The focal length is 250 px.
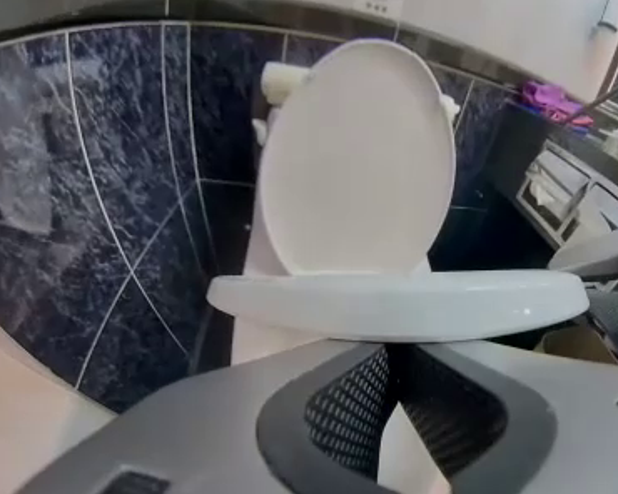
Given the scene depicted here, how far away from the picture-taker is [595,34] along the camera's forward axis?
0.764 ft

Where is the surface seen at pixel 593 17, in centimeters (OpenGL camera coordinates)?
(71.4, 61.1, -20.5)

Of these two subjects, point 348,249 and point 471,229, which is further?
point 471,229

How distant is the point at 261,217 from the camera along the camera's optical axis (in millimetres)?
470

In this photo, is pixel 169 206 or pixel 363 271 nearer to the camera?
pixel 363 271

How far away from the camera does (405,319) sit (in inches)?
3.47

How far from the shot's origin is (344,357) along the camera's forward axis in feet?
0.290

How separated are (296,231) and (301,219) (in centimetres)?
2.6

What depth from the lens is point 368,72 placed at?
0.335 meters

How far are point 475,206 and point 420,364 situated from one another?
0.811 m

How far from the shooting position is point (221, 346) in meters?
0.847

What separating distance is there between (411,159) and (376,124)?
91 mm

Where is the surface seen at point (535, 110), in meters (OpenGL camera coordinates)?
(0.512, 0.312, -0.371)

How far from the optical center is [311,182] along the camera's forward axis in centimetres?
43.8

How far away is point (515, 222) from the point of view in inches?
28.87

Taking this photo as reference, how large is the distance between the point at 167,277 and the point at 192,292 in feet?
0.541

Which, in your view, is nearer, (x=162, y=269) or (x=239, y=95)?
(x=239, y=95)

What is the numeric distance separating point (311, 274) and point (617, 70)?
1.085 m

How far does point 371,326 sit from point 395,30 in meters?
0.597

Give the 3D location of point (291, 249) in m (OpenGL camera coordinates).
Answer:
(-0.034, -0.005, -0.503)

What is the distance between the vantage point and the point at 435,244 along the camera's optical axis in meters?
0.839
